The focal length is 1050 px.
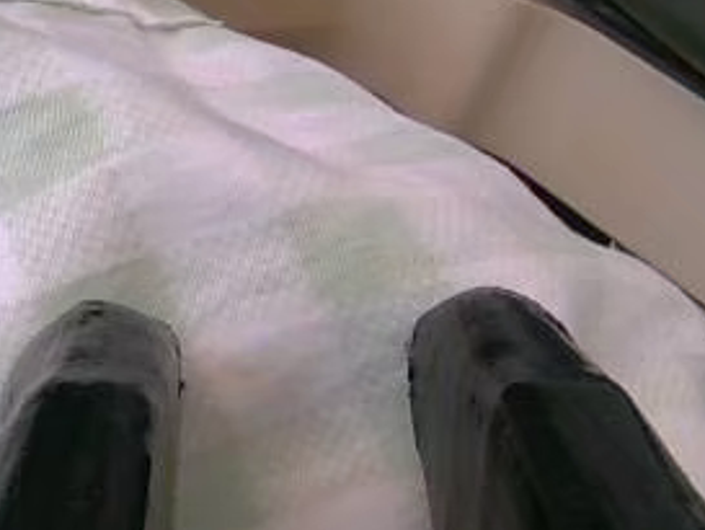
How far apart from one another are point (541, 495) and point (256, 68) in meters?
0.090

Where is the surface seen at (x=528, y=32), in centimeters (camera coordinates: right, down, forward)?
(7.1, -9.6, 44.5)

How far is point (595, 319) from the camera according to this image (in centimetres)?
12.0

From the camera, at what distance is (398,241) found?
112 mm

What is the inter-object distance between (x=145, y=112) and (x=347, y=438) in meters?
0.042

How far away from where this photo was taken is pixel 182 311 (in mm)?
108

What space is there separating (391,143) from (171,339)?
0.051 meters

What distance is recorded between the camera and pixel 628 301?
138 mm

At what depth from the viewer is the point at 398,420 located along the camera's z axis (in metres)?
0.109

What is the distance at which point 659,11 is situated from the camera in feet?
1.406

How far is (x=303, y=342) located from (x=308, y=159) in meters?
0.022

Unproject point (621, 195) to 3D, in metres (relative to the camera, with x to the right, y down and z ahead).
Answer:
(0.112, -0.029, 0.457)

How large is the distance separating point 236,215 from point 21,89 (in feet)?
0.096

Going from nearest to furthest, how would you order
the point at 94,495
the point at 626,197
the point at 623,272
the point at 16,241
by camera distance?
the point at 94,495 < the point at 16,241 < the point at 623,272 < the point at 626,197

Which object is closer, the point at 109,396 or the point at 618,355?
the point at 109,396

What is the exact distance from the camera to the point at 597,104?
0.449 m

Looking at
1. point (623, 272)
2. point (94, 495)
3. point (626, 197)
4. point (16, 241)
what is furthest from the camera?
point (626, 197)

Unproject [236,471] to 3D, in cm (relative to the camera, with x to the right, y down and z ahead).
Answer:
(-1.1, 2.0, 10.0)

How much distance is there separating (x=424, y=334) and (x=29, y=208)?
4.3cm

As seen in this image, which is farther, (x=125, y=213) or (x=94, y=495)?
(x=125, y=213)

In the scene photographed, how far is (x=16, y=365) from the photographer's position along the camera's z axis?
9.1 cm

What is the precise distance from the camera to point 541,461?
0.243 ft
